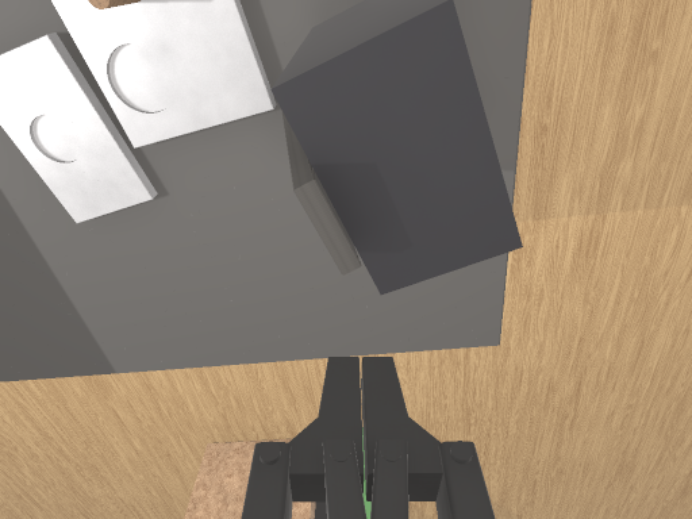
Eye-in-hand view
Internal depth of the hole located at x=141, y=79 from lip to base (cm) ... 0.4
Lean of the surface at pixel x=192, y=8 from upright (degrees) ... 90
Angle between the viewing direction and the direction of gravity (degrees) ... 35
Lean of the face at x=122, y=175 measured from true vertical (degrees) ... 90
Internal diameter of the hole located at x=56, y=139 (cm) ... 3.7
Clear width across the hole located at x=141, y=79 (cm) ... 4.6
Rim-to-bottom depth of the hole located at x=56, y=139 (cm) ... 0.4
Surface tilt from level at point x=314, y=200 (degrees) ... 12
